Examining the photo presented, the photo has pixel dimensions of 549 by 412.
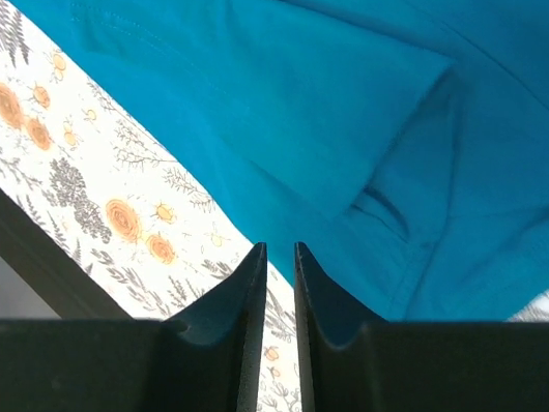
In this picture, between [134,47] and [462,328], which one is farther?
[134,47]

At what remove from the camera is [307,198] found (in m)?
0.210

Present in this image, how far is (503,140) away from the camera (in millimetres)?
166

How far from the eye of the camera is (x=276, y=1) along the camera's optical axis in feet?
0.594

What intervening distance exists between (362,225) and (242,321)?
5.53 inches

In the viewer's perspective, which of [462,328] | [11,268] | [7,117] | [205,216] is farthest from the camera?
[11,268]

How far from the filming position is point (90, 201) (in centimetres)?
35.1

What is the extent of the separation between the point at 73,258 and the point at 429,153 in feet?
1.199

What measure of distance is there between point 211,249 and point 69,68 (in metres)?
0.165

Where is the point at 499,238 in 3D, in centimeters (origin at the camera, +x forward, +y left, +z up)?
(18.4, -10.4, -1.5)

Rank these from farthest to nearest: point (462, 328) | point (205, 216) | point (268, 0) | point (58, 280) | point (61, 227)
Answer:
point (58, 280), point (61, 227), point (205, 216), point (268, 0), point (462, 328)

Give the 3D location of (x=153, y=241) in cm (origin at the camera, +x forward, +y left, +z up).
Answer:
(32.9, 9.7, -2.9)

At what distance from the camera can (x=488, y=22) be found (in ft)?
0.490

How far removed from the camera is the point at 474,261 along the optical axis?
196mm

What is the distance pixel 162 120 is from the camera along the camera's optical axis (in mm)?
251

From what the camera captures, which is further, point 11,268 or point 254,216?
point 11,268

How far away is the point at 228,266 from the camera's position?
0.295m

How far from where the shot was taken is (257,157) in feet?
0.696

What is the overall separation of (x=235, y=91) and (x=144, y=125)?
0.091 metres

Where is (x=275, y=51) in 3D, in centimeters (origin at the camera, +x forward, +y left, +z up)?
(18.7, 0.0, 7.2)

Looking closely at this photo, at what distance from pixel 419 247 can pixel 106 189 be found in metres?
0.248
